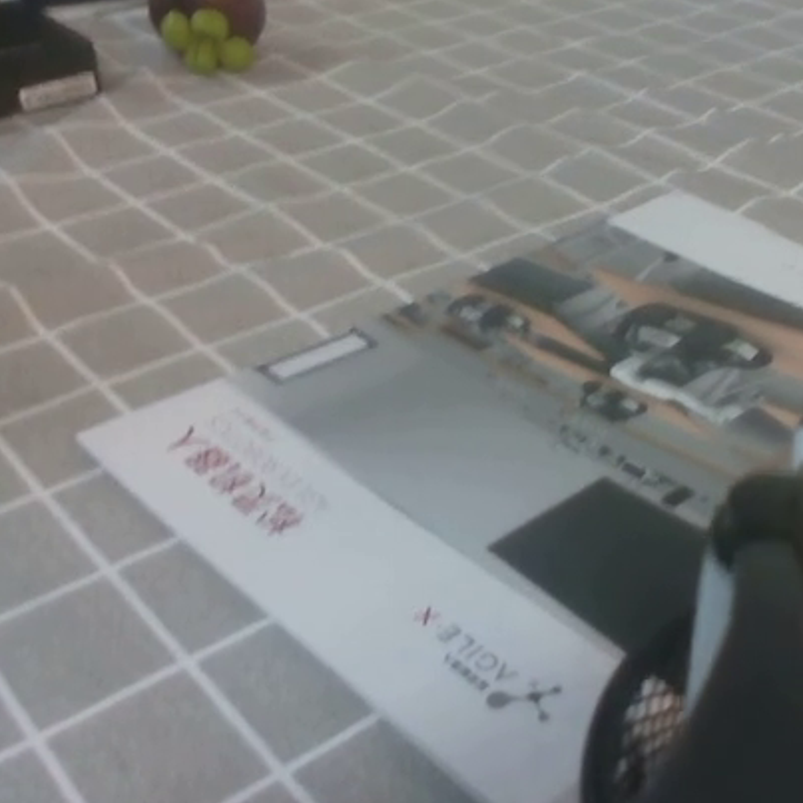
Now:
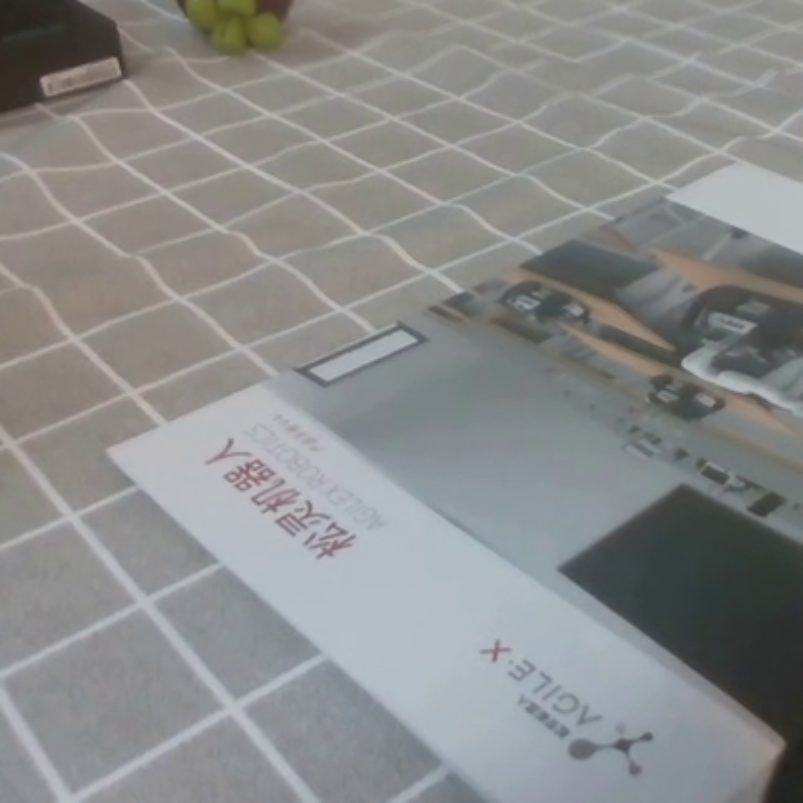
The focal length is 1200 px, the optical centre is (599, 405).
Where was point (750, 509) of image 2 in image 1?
[663, 500]
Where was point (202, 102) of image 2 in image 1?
[173, 119]
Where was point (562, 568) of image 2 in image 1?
[492, 548]
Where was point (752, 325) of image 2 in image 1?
[676, 339]
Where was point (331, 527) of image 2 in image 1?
[281, 507]
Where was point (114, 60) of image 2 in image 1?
[90, 77]
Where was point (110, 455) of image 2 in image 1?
[79, 439]
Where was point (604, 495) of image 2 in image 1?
[532, 485]
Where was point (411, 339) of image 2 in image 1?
[362, 343]
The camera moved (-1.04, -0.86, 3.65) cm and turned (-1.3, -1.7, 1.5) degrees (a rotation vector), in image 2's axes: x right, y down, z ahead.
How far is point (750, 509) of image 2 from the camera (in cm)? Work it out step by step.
In image 1: (663, 500)
Lens distortion: small
Without the rotation = (663, 500) rotated by (1.3, 1.7, -1.5) degrees = (701, 471)
Disparity in x = 701 − 750 = -49 px
Pixels from centre = 701 − 599 = 102 px
Depth = (focal length × move right − pixels from centre × move ahead) ÷ disparity = (1200 × (-1.04) − 102 × 3.65) ÷ (-49) = (-1248 − 372.3) ÷ (-49) = -1620.3 ÷ (-49) = 33.1 cm
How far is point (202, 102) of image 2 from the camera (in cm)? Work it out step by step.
In image 1: (173, 119)
Lens distortion: small
Without the rotation = (173, 119) rotated by (1.3, 1.7, -1.5) degrees = (203, 104)
Disparity in y = 104 − 102 = 2 px, too small to triangulate
Depth by eye ≈ 60.5 cm
